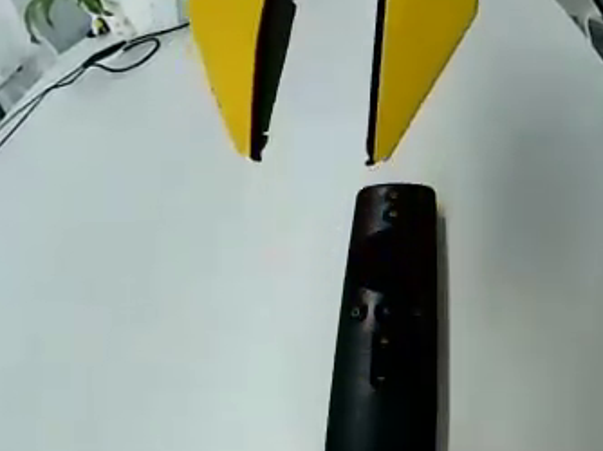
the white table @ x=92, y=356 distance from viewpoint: 187 mm
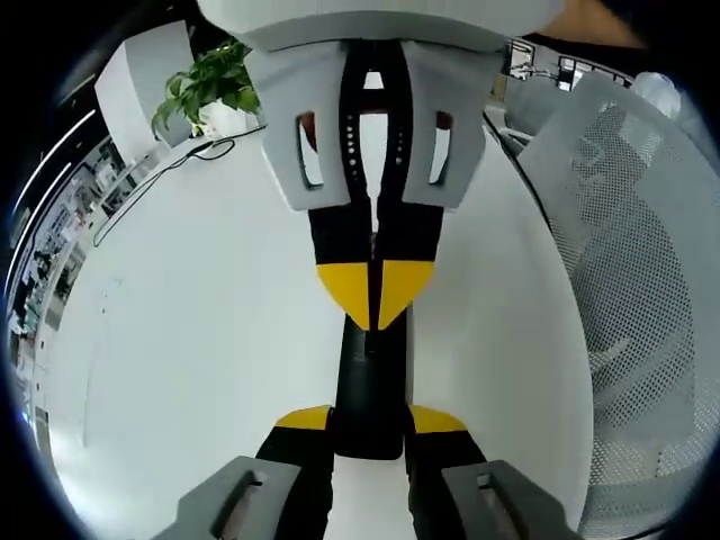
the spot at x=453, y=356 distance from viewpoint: 142 mm
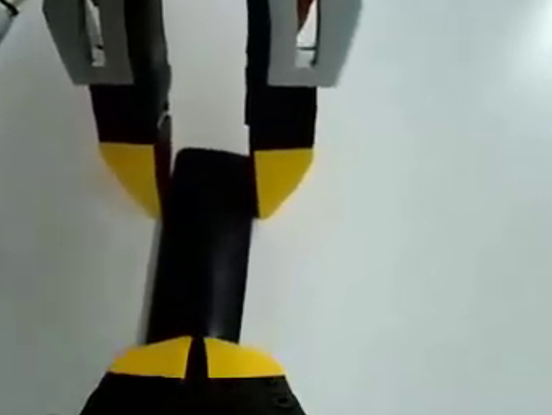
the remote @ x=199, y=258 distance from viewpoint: 141 mm
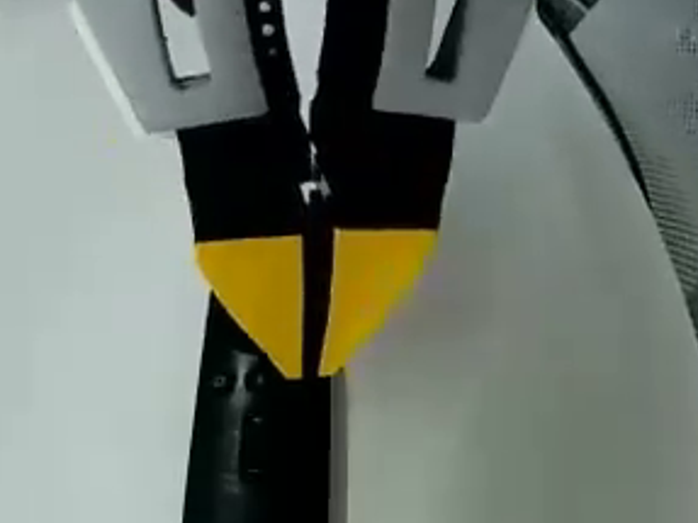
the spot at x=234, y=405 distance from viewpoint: 139 mm
